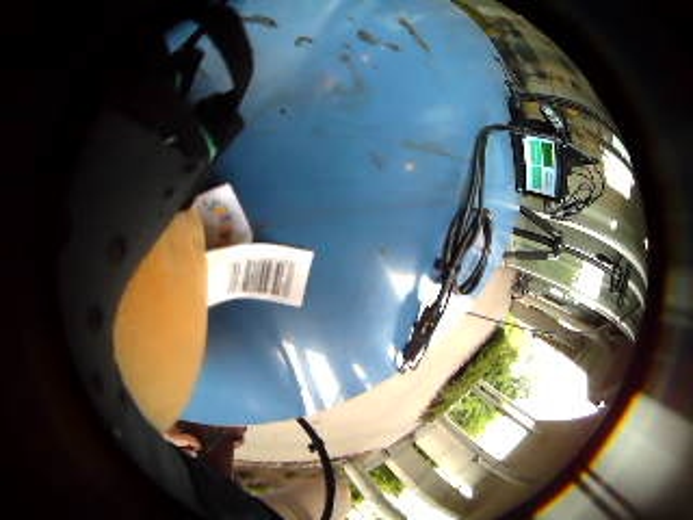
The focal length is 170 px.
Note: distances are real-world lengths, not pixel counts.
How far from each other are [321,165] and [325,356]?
11.1cm

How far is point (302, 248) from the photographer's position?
0.07m

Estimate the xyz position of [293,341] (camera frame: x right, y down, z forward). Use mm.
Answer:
(-33, 52, 84)

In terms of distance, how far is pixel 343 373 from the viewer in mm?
114

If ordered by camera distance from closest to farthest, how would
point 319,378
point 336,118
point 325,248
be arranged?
point 336,118 → point 325,248 → point 319,378

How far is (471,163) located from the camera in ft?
0.33

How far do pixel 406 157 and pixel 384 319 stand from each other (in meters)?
0.10

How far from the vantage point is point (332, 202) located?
0.218 feet

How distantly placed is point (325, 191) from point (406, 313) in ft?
0.34

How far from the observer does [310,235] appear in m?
0.07

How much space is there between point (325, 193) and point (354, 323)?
0.08m

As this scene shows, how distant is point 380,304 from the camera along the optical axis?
0.10 meters

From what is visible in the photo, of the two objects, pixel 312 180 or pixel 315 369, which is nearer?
pixel 312 180

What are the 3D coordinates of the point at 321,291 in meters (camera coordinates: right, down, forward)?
(-0.015, 0.021, 0.081)

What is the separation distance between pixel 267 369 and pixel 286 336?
0.03m

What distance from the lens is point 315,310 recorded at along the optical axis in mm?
84

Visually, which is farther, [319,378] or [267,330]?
[319,378]

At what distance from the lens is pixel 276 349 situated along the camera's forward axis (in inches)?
3.18

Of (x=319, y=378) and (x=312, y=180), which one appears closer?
(x=312, y=180)

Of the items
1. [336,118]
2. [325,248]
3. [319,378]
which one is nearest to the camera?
[336,118]

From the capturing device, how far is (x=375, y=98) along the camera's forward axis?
56 mm

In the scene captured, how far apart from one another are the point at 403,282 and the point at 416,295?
22 millimetres

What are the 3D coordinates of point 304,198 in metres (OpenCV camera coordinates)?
(-0.018, -0.020, 0.060)
